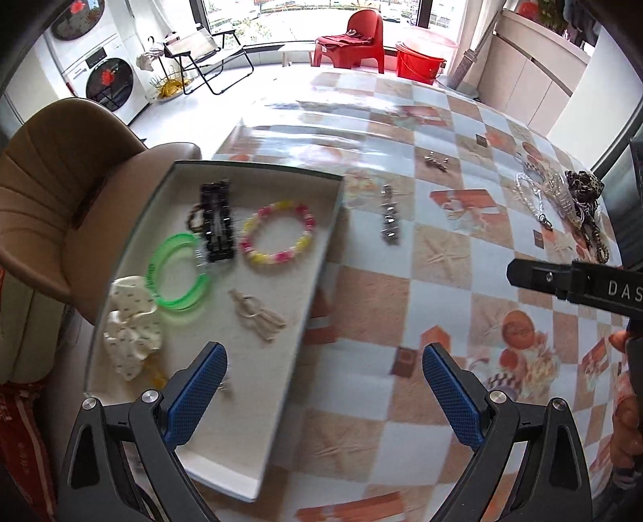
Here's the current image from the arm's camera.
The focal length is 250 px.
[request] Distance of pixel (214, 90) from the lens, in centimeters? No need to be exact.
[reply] 134
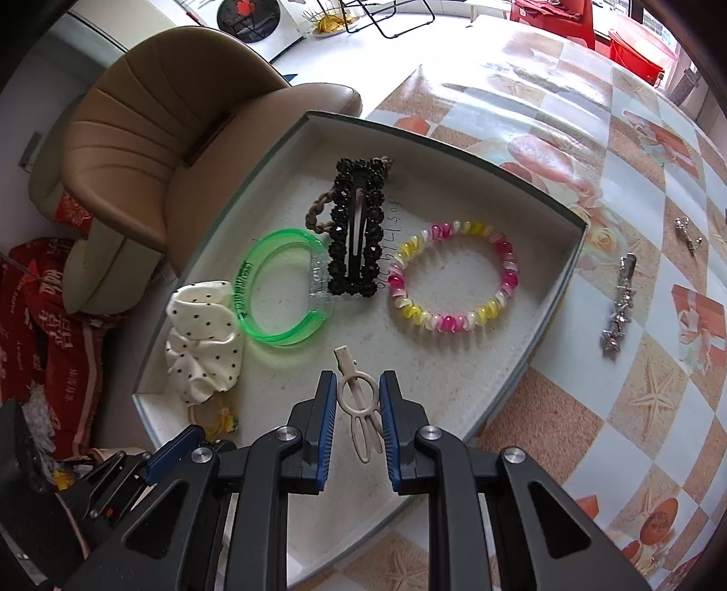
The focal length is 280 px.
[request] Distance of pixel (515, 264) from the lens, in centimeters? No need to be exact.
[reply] 13
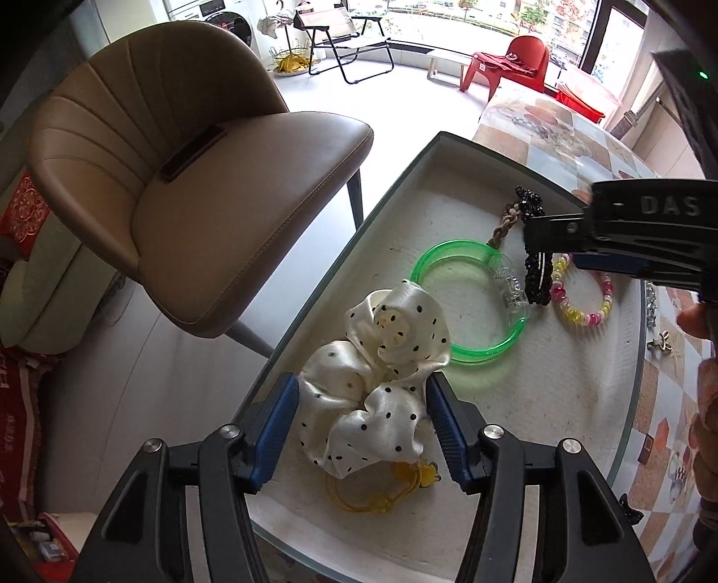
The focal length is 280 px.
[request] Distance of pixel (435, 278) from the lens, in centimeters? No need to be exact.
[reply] 17
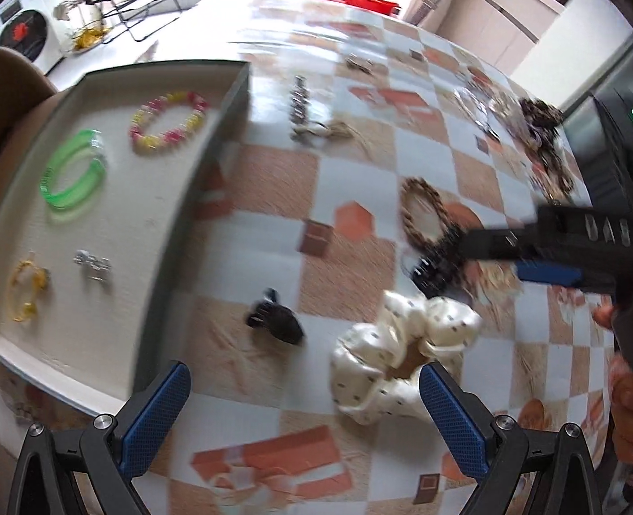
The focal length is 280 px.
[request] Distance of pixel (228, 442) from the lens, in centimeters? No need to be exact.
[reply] 14
